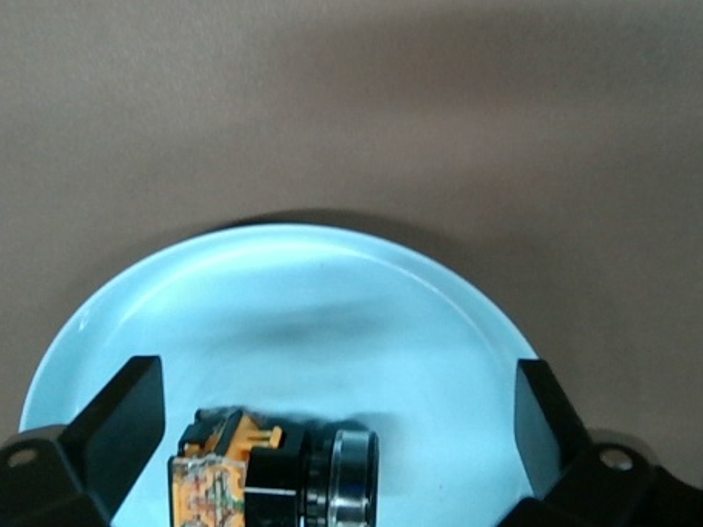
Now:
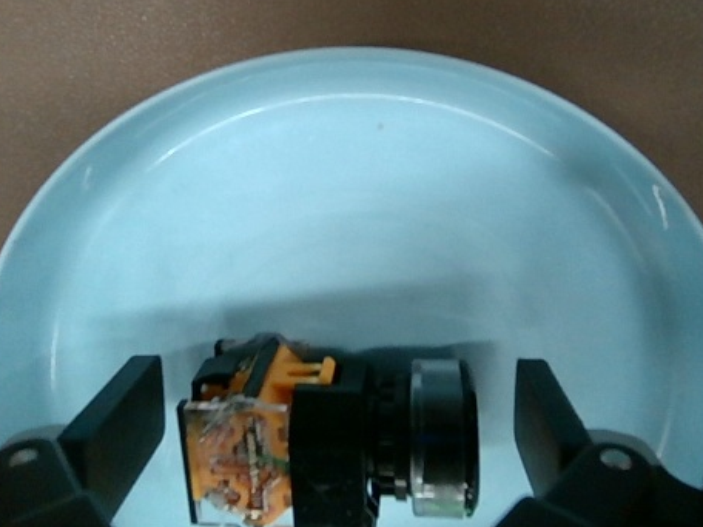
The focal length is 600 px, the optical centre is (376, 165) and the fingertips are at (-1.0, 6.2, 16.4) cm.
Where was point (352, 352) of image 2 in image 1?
[295, 421]
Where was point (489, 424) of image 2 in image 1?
[387, 479]
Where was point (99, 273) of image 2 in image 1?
[113, 357]
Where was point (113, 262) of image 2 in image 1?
[124, 348]
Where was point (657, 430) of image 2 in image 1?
[508, 492]
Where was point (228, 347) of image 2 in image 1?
[205, 415]
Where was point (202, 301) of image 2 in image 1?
[188, 380]
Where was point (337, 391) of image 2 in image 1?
[281, 453]
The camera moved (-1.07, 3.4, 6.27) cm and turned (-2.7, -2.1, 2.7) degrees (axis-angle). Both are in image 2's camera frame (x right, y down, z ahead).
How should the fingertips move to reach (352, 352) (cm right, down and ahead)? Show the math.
Match in image 1: (295, 421)
Lens distortion: small
With the camera's turn undone = (295, 421) rotated by (2.7, 2.1, -2.7) degrees = (330, 390)
Parallax in y = 390 - 352 = 38 px
Pixels from centre = 390 - 165 = 225 px
Depth = (focal length * move down - pixels from centre * move ahead) / parallax = (600 * 3.4 - 225 * 6.27) / 38 = (2040 - 1410.75) / 38 = 629.25 / 38 = 16.6 cm
Right of the camera = (x - centre x) * depth / focal length = (352 - 376) * 16.6 / 600 = -0.7 cm
Down from the camera = (y - centre y) * depth / focal length = (352 - 165) * 16.6 / 600 = 5.2 cm
From the fingertips = (right, down, depth) - fingertips = (-0.7, 5.2, 16.6) - (-1.0, 6.2, 16.4) = (0.3, -1.0, 0.2) cm
Would closing now pinch that exact spot? yes
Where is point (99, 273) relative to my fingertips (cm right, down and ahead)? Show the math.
Match in image 1: (113, 357)
Lens distortion: small
With the camera's turn undone = (113, 357) rotated by (2.7, 2.1, -2.7) degrees = (151, 335)
Parallax in y = 335 - 273 = 62 px
Pixels from centre = 335 - 165 = 170 px
Depth = (focal length * move down - pixels from centre * move ahead) / parallax = (600 * 3.4 - 170 * 6.27) / 62 = (2040 - 1065.9) / 62 = 974.1 / 62 = 15.7 cm
Right of the camera = (x - centre x) * depth / focal length = (99 - 376) * 15.7 / 600 = -7.2 cm
Down from the camera = (y - centre y) * depth / focal length = (273 - 165) * 15.7 / 600 = 2.8 cm
From the fingertips = (right, down, depth) - fingertips = (-7.2, 2.8, 15.7) - (-1.0, 6.2, 16.4) = (-6.2, -3.4, -0.7) cm
Would closing now pinch that exact spot? no
